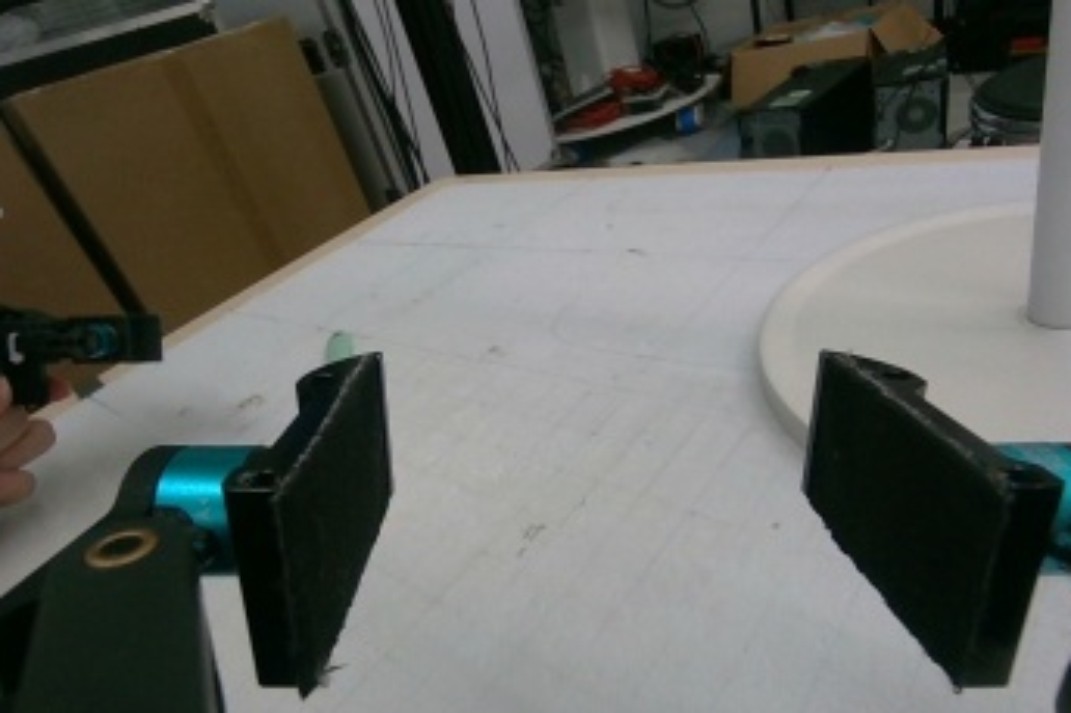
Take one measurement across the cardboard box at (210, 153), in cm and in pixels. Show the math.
Real span ≈ 71.5 cm
Edges: (84, 217), (318, 100)
Apparent span = sqrt((318 - 84)^2 + (217 - 100)^2) = 262 px
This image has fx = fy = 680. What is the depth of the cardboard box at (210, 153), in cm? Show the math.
Depth = focal length * real span / apparent span = 680 * 71.5 / 262 = 185.6 cm
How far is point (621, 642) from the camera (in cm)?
19.7
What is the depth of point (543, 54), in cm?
295.2
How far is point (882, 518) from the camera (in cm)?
8.5
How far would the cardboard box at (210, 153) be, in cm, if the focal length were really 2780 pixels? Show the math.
Depth = focal length * real span / apparent span = 2780 * 71.5 / 262 = 758.7 cm
